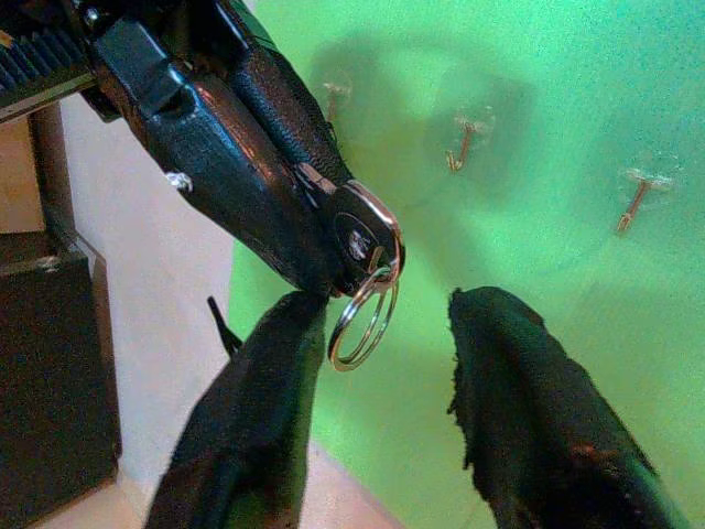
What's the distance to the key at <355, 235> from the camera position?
The camera is 8.3cm from the key at <355, 235>.
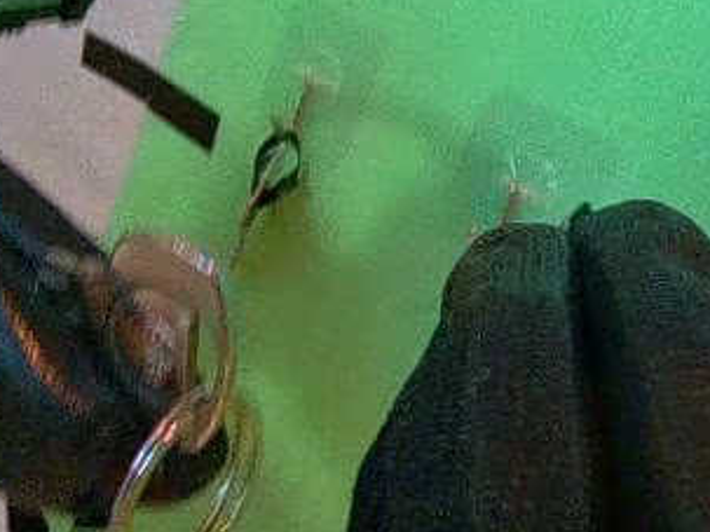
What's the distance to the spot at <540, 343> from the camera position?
The camera is 7.1cm from the spot at <540, 343>.
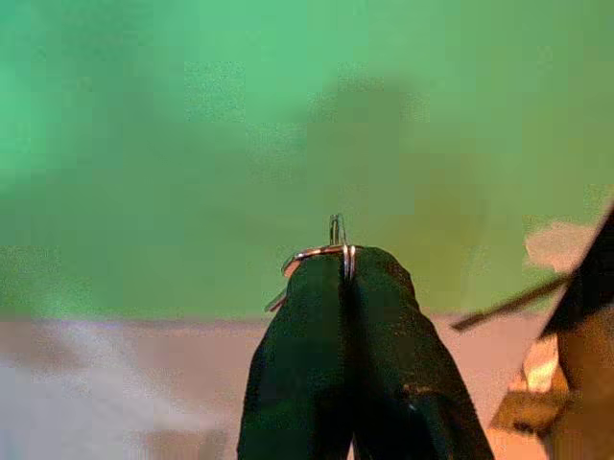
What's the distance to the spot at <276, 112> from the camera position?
The camera is 21.9cm from the spot at <276, 112>.
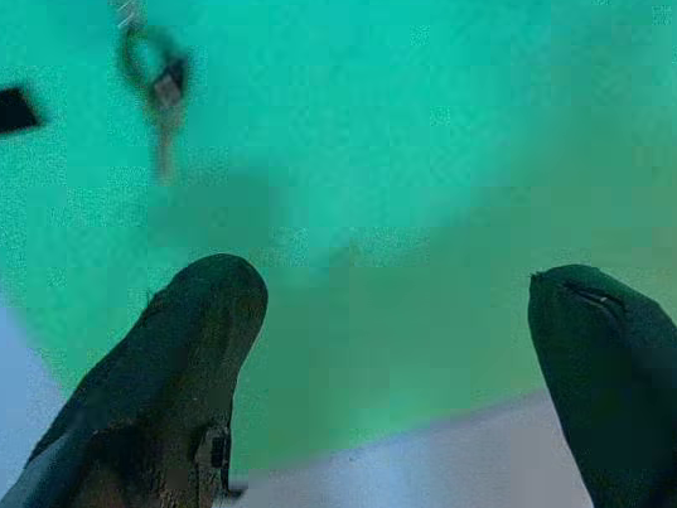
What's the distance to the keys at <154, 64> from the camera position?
The camera is 19.4cm from the keys at <154, 64>.
